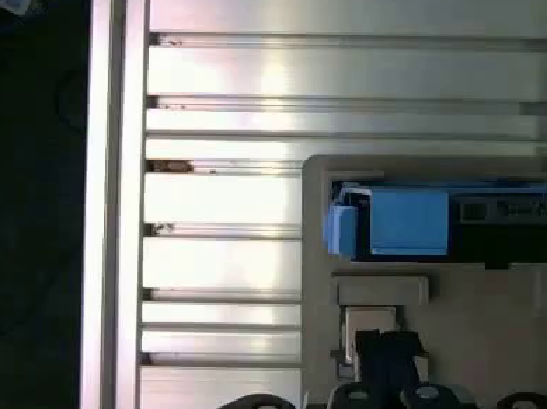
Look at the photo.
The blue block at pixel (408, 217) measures 2.6 centimetres across.
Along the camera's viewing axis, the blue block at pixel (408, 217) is 18.7 centimetres out.
